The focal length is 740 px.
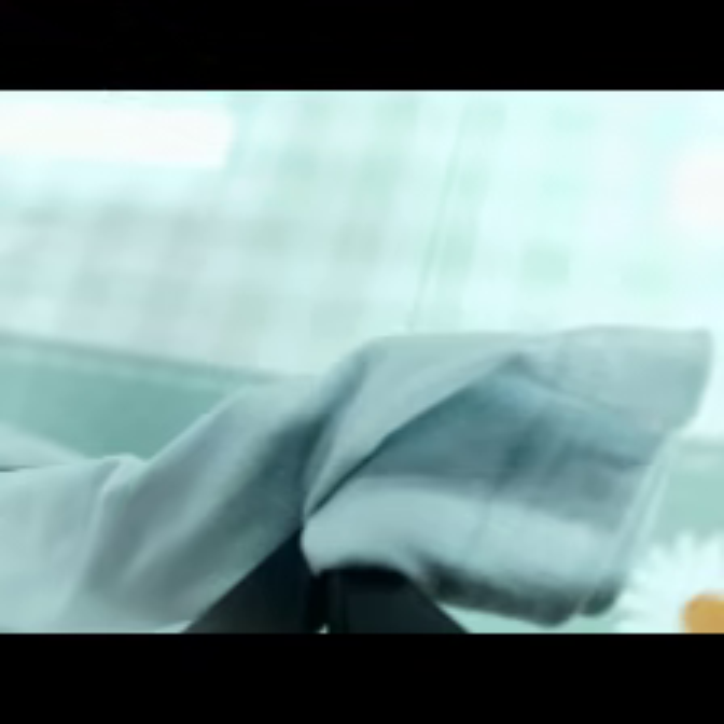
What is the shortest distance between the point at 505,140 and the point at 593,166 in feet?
0.250

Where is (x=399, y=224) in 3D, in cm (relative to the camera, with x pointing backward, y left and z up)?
(-63.4, -7.3, 15.2)

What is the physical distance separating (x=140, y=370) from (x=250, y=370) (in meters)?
0.098

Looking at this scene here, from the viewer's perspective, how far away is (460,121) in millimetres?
659

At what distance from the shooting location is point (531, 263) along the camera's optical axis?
0.600m

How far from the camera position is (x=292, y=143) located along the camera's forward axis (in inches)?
26.92

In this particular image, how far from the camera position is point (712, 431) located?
0.520m

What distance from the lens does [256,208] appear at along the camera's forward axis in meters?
0.667

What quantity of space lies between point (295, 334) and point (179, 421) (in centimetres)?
12.0

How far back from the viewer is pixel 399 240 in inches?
24.83

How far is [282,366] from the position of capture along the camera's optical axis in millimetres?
609

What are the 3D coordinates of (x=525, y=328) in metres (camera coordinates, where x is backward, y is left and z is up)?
(-0.579, -0.165, 0.058)

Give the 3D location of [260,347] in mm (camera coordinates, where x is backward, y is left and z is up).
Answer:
(-619, 45, 46)

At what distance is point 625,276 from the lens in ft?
1.894

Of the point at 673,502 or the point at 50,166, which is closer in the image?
the point at 673,502

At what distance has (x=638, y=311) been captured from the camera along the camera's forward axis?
1.858 ft

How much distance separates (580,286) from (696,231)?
0.096 meters

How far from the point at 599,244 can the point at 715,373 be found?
0.441ft

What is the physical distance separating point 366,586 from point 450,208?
53.3 centimetres

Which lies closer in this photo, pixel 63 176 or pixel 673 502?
pixel 673 502
